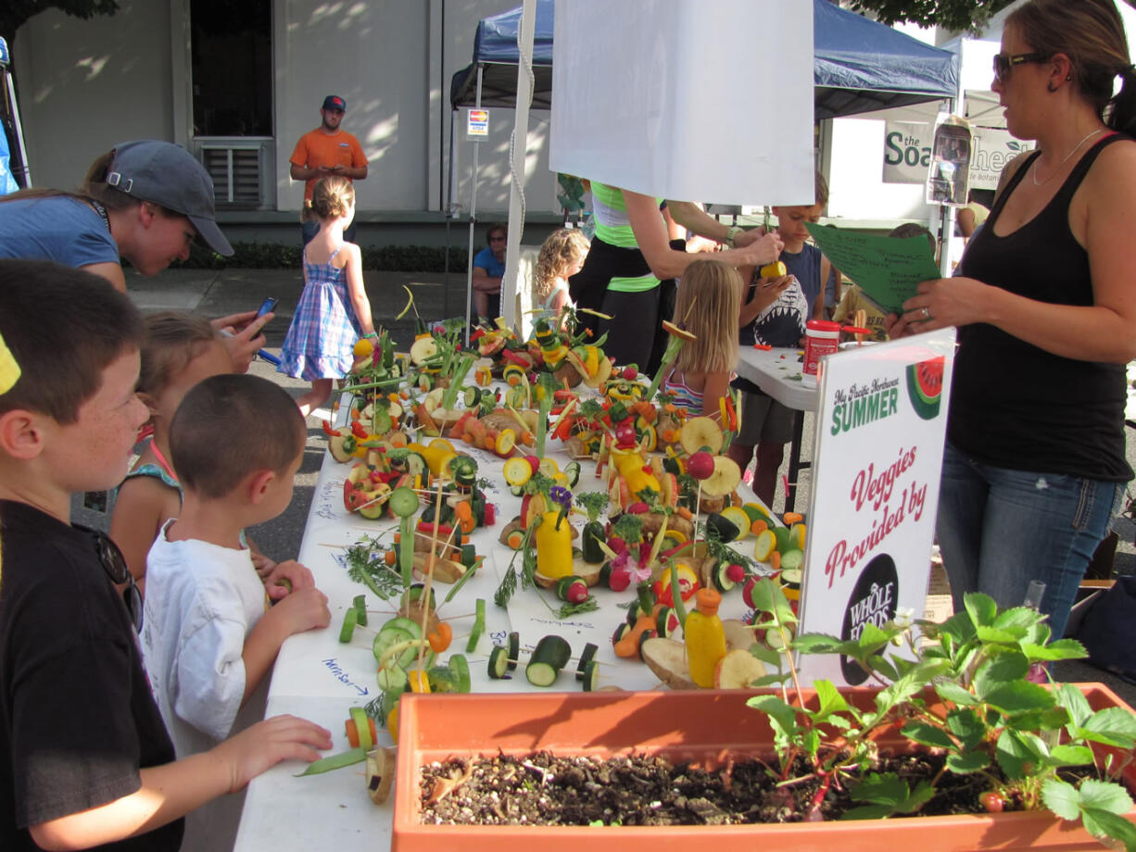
How much farther pixel <238, 465> is than pixel <69, 444> from the camera: 0.43 metres.
In camera coordinates, the printed sign on table @ <875, 492> has a depth of 2.24 metres.
The segment joining the printed sign on table @ <875, 492> and pixel <238, 465> has a length of 1.03 metres.
The distance between the lens and pixel <190, 182> is 3.34 metres.
Pixel <43, 206> sits 3.15 metres from the camera.
In the real scene, pixel <190, 182> and pixel <69, 444> are separated by 1.41 metres, point to point.
